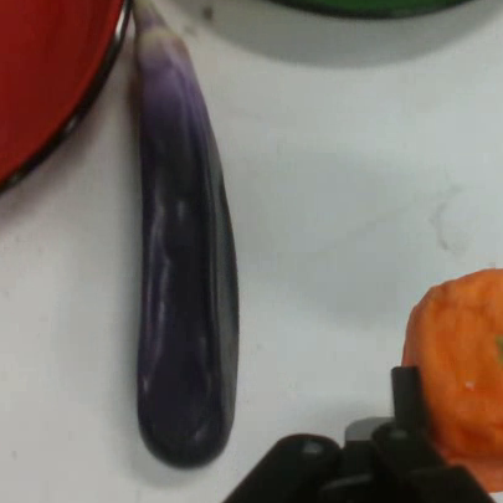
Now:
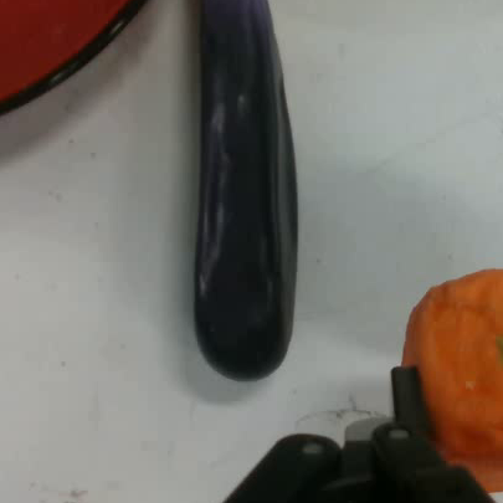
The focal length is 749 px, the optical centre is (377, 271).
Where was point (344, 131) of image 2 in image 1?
[282, 223]
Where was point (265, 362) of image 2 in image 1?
[206, 452]
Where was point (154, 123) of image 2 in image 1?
[100, 220]
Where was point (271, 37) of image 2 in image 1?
[209, 142]
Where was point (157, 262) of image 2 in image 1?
[103, 354]
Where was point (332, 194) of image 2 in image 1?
[271, 284]
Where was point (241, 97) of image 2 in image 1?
[181, 201]
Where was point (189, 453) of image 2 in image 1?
out of view
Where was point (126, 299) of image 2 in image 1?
[73, 391]
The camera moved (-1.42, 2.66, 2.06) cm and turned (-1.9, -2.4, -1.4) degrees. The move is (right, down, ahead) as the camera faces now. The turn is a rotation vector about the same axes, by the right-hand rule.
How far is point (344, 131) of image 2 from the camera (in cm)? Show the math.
In image 1: (282, 223)
Lens distortion: small
With the camera's turn undone = (282, 223) rotated by (1.9, 2.4, 1.4) degrees = (315, 196)
Shift in y = 196 - 131 = 65 px
Pixels from centre = 196 - 271 = -75 px
Depth = (focal length * move down - pixels from centre * move ahead) / shift = (749 * 2.66 - (-75) * 2.06) / 65 = (1992.34 - (-154.5)) / 65 = 2146.84 / 65 = 33.0 cm
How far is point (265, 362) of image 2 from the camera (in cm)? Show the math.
In image 1: (206, 452)
Lens distortion: small
With the camera's turn undone = (206, 452) rotated by (1.9, 2.4, 1.4) degrees = (236, 421)
Shift in y = 421 - 362 = 59 px
Pixels from centre = 421 - 271 = 150 px
Depth = (focal length * move down - pixels from centre * move ahead) / shift = (749 * 2.66 - 150 * 2.06) / 59 = (1992.34 - 309) / 59 = 1683.34 / 59 = 28.5 cm
